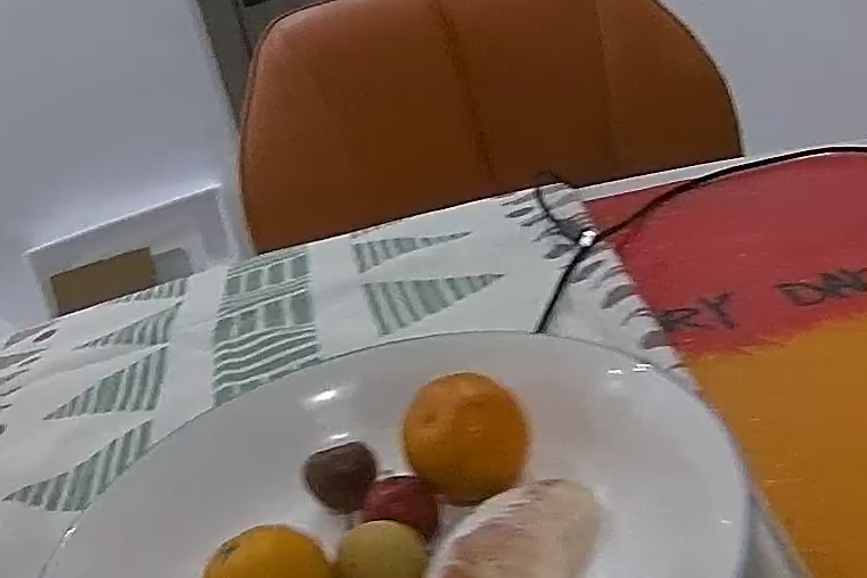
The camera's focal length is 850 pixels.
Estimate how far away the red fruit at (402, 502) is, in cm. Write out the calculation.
Actual size ~ 2.4 cm
Opposite edges: (367, 491), (440, 515)
Apparent size = sqrt((440 - 367)**2 + (515 - 491)**2) = 77 px
Distance = focal length * actual size / apparent size = 850 * 2.4 / 77 = 26.5 cm
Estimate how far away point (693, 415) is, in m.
0.233
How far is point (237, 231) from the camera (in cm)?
175.7
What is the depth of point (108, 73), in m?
1.601
